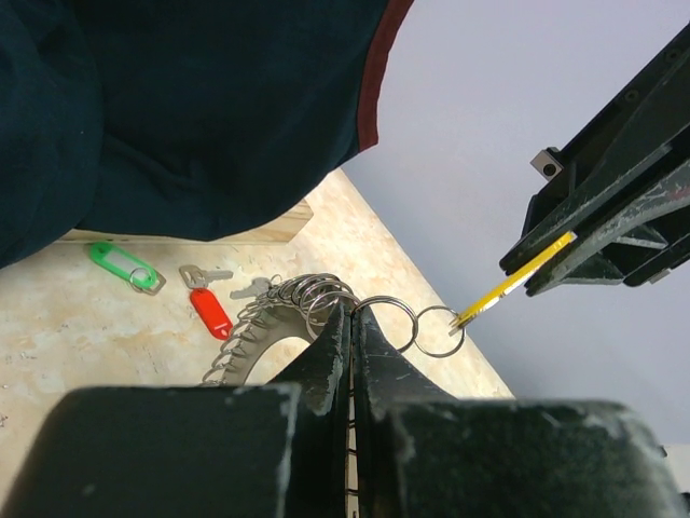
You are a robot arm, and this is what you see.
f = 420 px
Sliding the green-tagged key located at column 111, row 258 toward the yellow-tagged key located at column 525, row 272? Push it right or left, as the camera sees it? Right.
If objects are stored in an array ordered by image column, with index 0 at the left, which gets index 0: the yellow-tagged key located at column 525, row 272 or the green-tagged key located at column 111, row 258? The green-tagged key.
